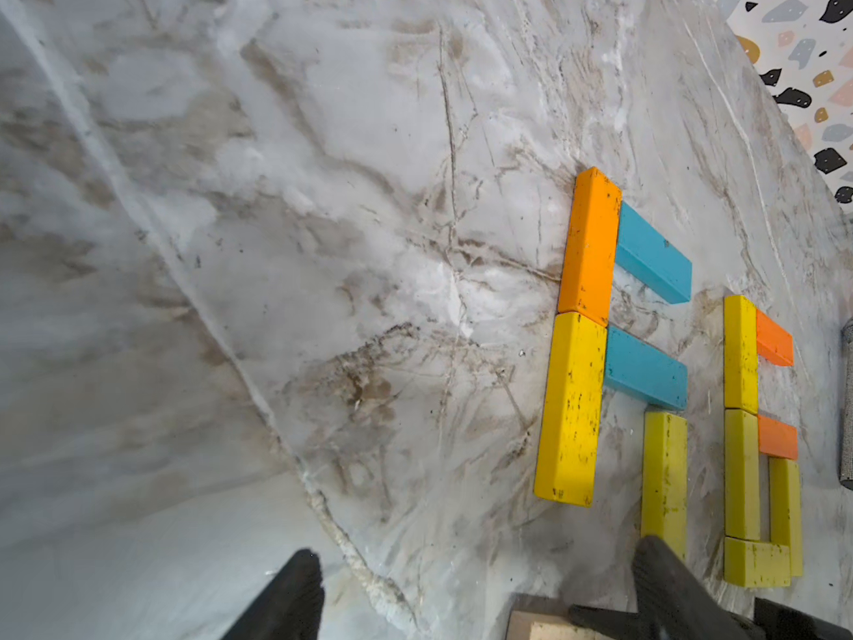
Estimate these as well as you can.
how much to move the arm left or right and up or down so it lines up with the orange plank at <597, 198>
(Unit: cm)
right by 8.0, up by 3.1
Still short of the tall yellow plank at <580, 339> after the jaws advance 6 centimeters straight ahead? (yes/no)
Yes.
Which direction, left or right, aligns the end effector with the tall yellow plank at <580, 339>?
right
Could you estimate how far the orange plank at <597, 198> is from the camera? (Unit: cm) Digits only.
25.8
